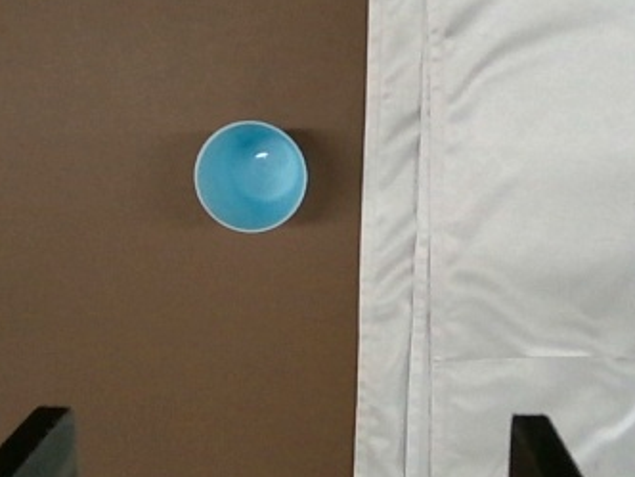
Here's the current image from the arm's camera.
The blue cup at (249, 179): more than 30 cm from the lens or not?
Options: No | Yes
Yes
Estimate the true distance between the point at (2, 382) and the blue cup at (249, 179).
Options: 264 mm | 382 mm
264 mm
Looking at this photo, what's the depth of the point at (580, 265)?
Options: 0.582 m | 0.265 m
0.582 m
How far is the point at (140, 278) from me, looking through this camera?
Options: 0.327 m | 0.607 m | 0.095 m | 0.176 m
0.607 m
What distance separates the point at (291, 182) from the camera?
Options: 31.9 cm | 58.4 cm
58.4 cm
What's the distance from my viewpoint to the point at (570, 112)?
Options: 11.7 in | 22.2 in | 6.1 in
22.2 in
